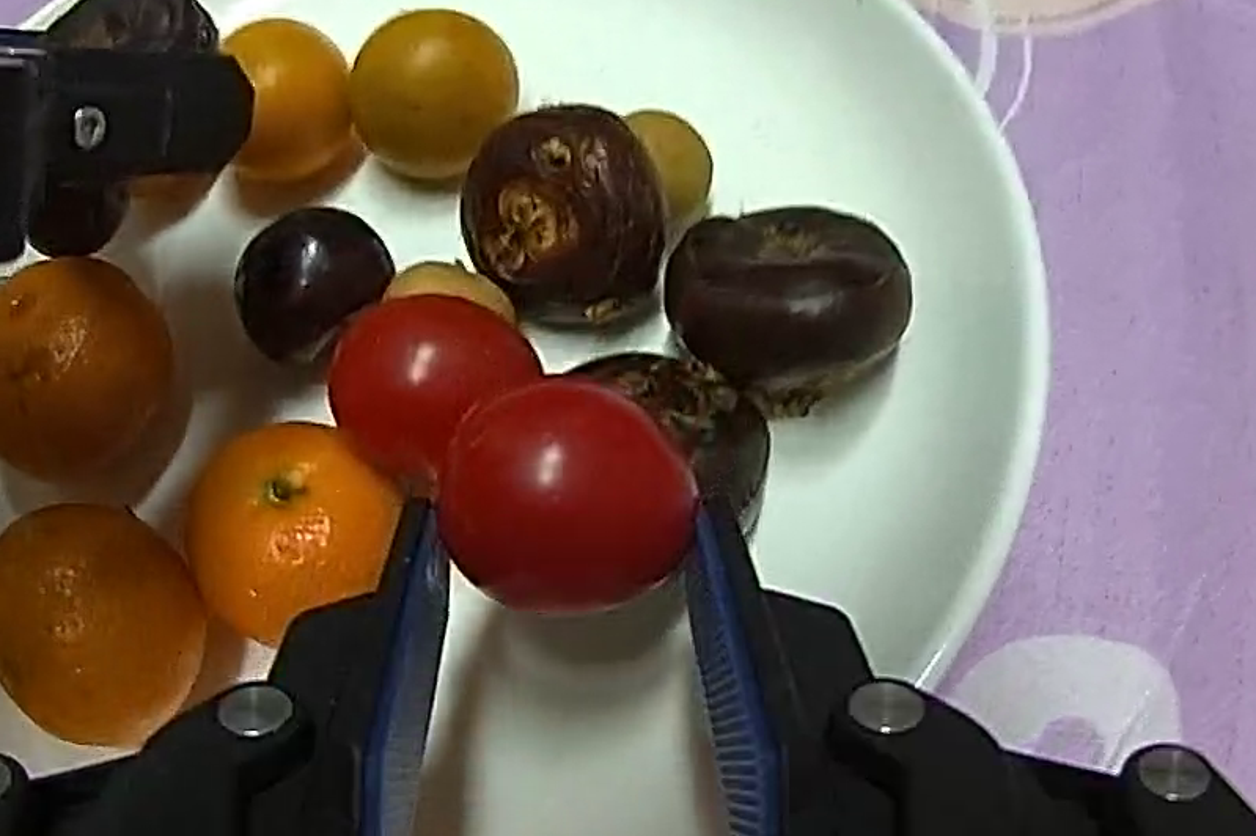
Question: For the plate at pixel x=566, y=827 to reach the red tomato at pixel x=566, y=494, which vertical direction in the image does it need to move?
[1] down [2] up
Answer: [2]

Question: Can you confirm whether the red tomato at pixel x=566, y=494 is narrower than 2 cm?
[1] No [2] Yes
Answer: [1]

